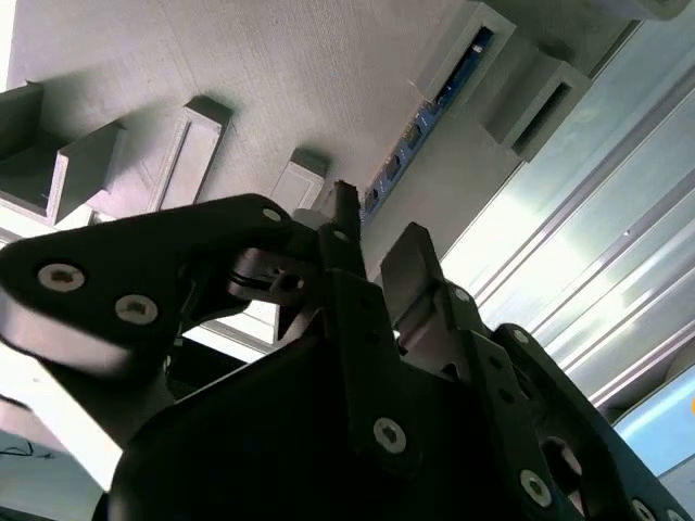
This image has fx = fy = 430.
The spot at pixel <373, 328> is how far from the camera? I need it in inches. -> 3.5 inches
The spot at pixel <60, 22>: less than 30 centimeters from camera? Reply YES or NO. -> YES
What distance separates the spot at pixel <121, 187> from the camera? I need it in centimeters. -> 20.2 centimeters
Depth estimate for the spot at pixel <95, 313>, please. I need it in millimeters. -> 66 millimeters
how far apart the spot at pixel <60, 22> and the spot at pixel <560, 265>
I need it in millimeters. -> 252 millimeters
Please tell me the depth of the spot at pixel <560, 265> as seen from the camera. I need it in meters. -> 0.228 meters
